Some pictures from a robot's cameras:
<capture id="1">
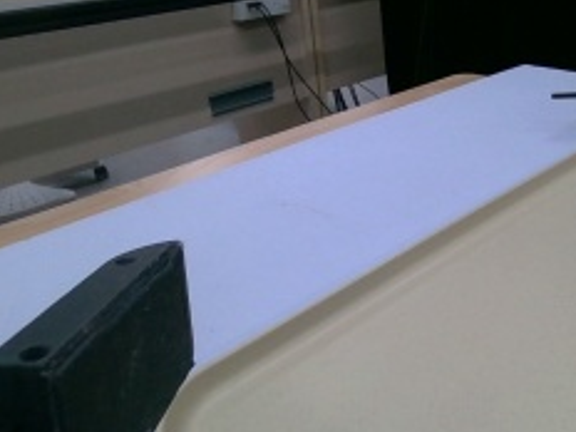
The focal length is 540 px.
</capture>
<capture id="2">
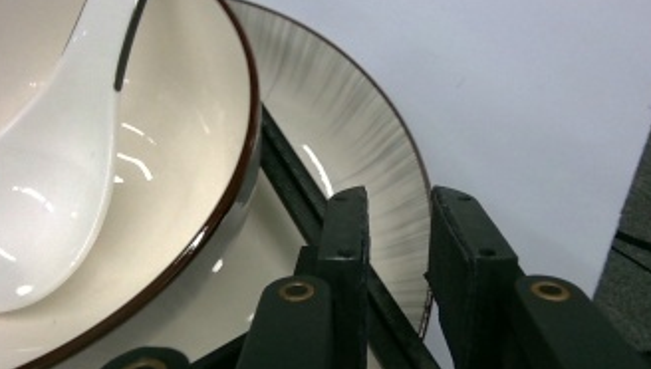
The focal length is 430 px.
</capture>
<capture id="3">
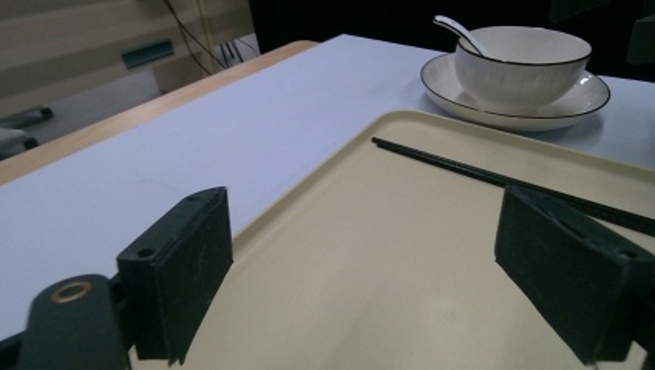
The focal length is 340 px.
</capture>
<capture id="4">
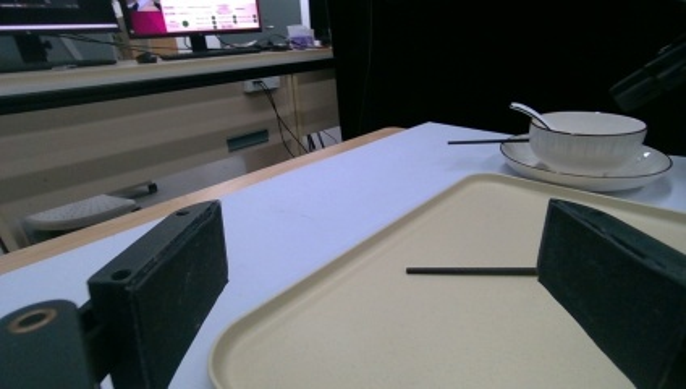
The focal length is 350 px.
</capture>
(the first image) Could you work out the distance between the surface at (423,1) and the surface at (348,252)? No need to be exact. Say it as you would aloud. One hundred thirteen centimetres.
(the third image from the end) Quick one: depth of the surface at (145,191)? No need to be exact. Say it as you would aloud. Thirteen centimetres.
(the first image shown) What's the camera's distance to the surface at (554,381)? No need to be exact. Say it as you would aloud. Twenty centimetres.
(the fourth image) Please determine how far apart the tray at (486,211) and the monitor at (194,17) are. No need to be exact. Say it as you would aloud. One hundred fifty-seven centimetres.
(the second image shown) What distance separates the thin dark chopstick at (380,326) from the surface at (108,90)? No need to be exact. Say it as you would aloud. Nine centimetres.
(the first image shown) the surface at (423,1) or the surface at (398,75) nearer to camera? The surface at (423,1).
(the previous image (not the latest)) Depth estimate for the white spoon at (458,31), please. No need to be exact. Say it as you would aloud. Thirty-three centimetres.
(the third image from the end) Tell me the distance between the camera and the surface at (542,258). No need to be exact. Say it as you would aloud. Sixteen centimetres.
